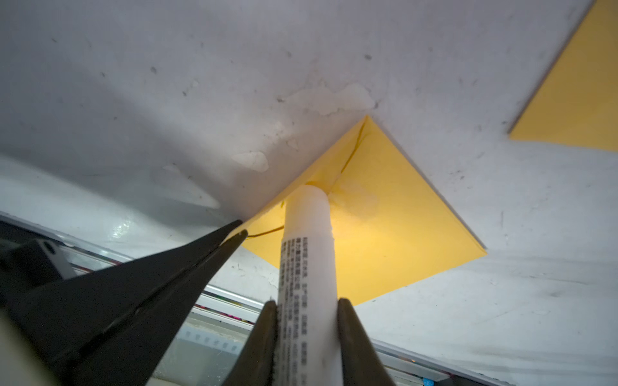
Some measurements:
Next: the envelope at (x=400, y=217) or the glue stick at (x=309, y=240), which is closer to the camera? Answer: the glue stick
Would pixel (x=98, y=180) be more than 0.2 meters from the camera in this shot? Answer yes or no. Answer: no
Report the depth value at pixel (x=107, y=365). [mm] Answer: 70 millimeters
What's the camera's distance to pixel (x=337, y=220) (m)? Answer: 0.123 meters
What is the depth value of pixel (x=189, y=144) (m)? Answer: 0.106 meters
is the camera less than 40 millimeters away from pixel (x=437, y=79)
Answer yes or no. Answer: no
